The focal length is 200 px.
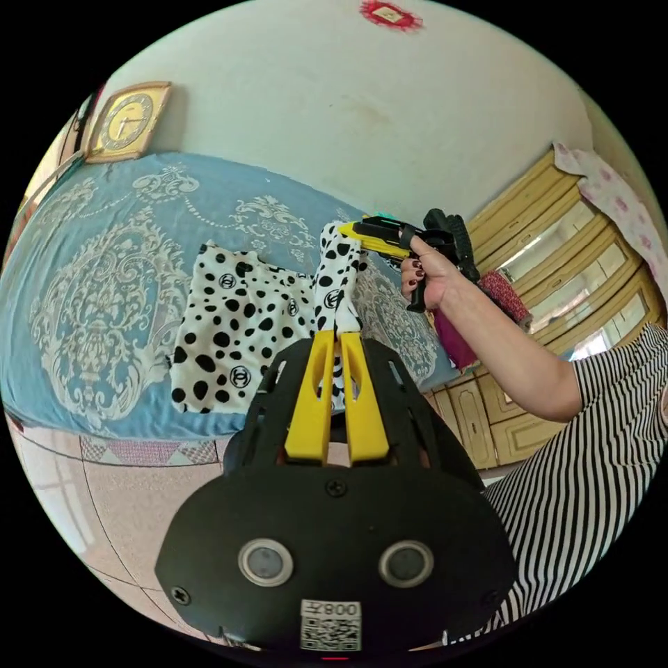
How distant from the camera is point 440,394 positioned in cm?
195.9

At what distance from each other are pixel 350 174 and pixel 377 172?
19.4 centimetres

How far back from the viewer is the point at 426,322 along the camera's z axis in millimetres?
1004

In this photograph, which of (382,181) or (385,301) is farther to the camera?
(382,181)

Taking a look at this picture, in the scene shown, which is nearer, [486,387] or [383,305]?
[383,305]

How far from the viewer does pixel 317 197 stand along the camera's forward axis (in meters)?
1.000

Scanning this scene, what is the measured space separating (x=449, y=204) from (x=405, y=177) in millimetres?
583

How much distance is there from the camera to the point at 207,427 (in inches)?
12.34

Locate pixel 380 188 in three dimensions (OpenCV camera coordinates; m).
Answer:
(0.311, -1.097, 1.141)

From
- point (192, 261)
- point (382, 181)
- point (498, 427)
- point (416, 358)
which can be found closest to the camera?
point (192, 261)

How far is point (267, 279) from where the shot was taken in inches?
19.39

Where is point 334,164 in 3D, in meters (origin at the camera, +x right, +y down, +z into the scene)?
(-0.016, -1.083, 0.918)

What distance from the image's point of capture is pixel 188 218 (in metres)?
0.456

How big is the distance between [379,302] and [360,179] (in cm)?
95.1

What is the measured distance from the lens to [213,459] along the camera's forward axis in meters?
0.769

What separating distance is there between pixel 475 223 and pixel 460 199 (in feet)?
1.110

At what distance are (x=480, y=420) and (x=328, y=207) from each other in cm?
226.1

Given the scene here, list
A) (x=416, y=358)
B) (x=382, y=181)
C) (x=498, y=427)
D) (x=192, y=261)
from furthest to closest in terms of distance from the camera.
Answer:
(x=498, y=427) > (x=382, y=181) > (x=416, y=358) > (x=192, y=261)

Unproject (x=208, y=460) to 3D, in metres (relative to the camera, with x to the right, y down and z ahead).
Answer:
(-0.643, 0.593, 0.749)

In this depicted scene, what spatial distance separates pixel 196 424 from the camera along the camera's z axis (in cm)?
30.0

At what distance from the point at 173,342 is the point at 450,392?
7.447 feet

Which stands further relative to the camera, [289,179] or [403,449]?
[289,179]

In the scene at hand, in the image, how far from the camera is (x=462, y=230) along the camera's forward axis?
113.6 centimetres
